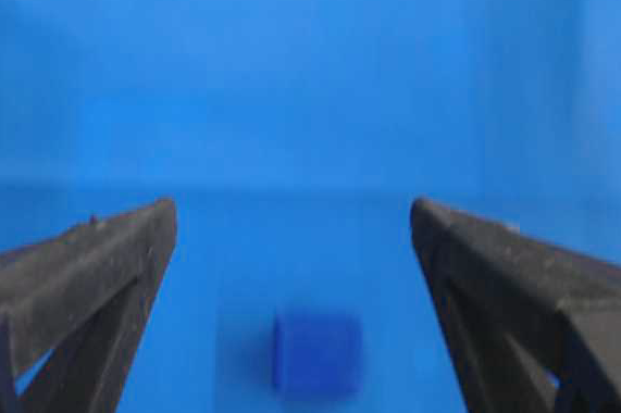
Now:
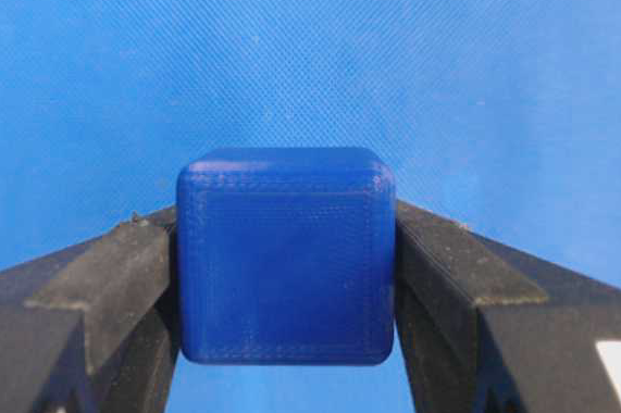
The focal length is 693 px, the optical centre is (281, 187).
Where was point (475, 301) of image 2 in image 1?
on the gripper
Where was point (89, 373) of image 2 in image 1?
on the gripper
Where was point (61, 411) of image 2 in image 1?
on the gripper
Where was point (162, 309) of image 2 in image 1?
on the gripper
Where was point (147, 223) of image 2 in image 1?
on the gripper
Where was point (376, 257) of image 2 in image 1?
moved
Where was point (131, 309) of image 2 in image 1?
on the gripper
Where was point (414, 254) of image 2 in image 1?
on the gripper
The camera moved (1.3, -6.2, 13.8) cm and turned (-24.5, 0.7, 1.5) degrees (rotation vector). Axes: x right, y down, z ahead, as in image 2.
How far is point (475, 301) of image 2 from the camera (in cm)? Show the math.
Same point in image 1: it moves with the camera, so can't triangulate
Estimated depth ≈ 9.7 cm
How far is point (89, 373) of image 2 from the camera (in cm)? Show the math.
Same point in image 1: it moves with the camera, so can't triangulate
Estimated depth ≈ 9.3 cm
